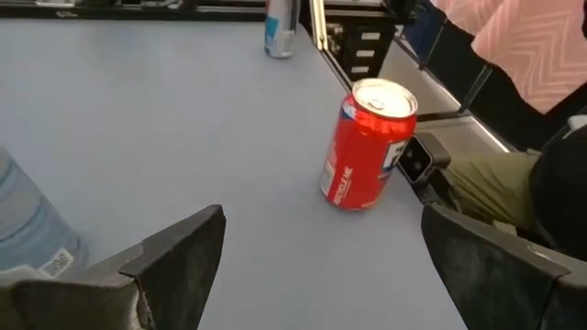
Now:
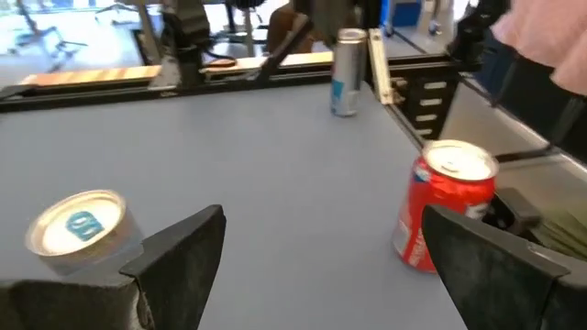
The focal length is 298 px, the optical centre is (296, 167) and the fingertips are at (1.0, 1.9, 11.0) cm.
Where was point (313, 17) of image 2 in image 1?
out of view
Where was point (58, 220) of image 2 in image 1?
out of view
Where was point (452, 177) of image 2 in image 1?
[377, 114]
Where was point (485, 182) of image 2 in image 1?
[407, 120]
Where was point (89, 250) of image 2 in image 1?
out of view
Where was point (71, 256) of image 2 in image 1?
out of view
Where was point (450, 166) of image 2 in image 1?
[376, 103]
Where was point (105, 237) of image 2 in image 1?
out of view
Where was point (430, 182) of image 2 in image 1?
[356, 119]
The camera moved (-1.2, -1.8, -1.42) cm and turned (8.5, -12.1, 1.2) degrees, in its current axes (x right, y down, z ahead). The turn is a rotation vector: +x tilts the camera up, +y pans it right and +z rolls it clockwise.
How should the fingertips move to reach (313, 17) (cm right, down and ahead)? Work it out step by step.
Match in image 1: out of view, so can't triangulate
Estimated depth ≈ 27.5 cm
Right of the camera ≈ 1.6 cm
Down from the camera ≈ -14.0 cm
From the fingertips = (right, down, depth) − fingertips = (1.6, -14.0, 27.5) − (1.0, 1.9, 11.0) = (0.6, -15.9, 16.5) cm
Would the fingertips close on that exact spot? no
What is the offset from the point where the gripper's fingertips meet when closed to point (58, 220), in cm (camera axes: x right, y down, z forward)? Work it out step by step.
Match in image 1: out of view, so can't triangulate
Estimated depth ≈ 18.8 cm
Right of the camera ≈ -15.3 cm
Down from the camera ≈ 3.4 cm
From the fingertips = (right, down, depth) − fingertips = (-15.3, 3.4, 18.8) − (1.0, 1.9, 11.0) = (-16.3, 1.5, 7.8) cm
Would the fingertips close on that exact spot? no
